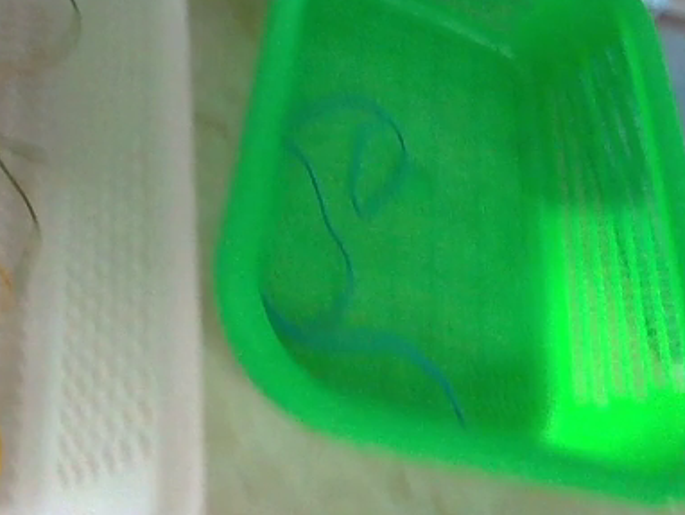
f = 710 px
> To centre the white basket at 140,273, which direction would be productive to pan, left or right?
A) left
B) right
A
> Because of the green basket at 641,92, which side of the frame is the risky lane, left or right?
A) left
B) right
B
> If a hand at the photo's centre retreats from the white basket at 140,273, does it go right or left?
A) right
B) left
A
